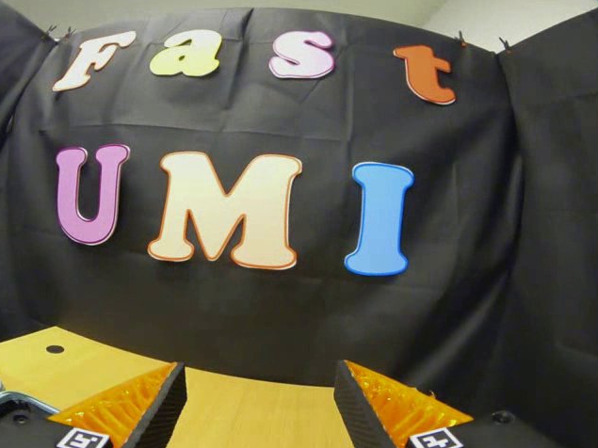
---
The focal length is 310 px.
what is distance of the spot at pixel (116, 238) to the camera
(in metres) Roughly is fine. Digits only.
0.71

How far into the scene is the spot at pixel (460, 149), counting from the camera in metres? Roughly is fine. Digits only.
0.82

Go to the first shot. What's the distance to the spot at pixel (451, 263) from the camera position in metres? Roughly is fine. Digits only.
0.77

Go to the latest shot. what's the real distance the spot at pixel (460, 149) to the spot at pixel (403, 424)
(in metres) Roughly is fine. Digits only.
0.94

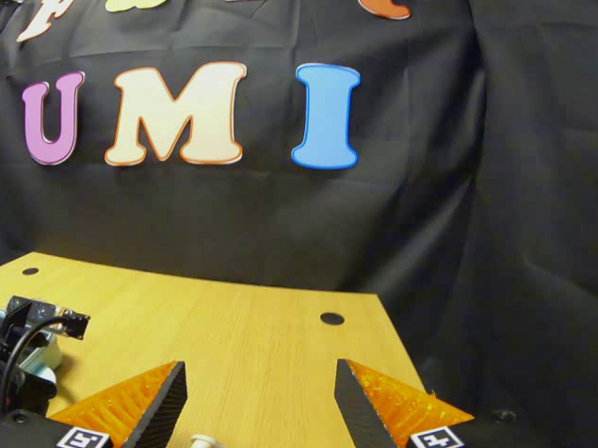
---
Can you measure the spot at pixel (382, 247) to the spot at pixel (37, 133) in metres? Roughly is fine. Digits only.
1.15

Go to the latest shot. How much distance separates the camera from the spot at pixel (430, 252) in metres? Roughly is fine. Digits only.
0.88

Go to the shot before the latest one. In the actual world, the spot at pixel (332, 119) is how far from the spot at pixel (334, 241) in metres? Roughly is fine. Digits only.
0.39

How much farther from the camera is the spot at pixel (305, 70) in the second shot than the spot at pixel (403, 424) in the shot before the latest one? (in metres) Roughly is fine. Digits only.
0.64

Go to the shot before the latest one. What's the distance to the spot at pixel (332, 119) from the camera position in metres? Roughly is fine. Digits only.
0.81

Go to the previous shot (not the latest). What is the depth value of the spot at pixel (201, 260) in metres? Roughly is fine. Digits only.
0.73

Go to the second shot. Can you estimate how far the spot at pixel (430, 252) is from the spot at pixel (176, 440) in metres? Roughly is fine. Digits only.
0.86

